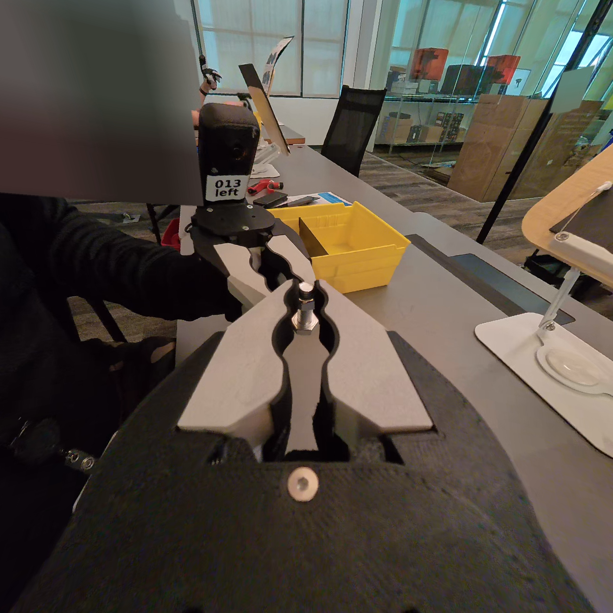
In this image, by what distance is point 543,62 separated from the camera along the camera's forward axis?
4115mm

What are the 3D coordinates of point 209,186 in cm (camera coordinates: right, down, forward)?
(-8.7, -10.7, 23.1)

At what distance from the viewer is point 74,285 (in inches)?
12.57

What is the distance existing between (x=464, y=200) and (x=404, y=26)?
3.213 m

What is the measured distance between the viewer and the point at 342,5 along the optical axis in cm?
388.6

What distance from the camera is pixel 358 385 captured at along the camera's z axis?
74 mm

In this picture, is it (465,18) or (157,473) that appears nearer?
(157,473)

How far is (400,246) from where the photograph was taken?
1.594 feet

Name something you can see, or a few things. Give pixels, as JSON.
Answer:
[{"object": "yellow plastic bin", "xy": [351, 245]}]

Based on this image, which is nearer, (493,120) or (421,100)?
(493,120)

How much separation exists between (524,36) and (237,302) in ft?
21.707

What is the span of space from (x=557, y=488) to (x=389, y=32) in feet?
19.144

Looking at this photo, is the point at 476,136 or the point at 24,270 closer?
the point at 24,270

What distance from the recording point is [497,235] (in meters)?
2.370

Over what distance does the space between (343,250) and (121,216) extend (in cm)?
252.4

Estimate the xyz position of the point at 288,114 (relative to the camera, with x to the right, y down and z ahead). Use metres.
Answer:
(-0.317, -3.315, 4.440)

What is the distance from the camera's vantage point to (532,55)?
4091 millimetres

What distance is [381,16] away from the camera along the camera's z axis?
386.5 cm
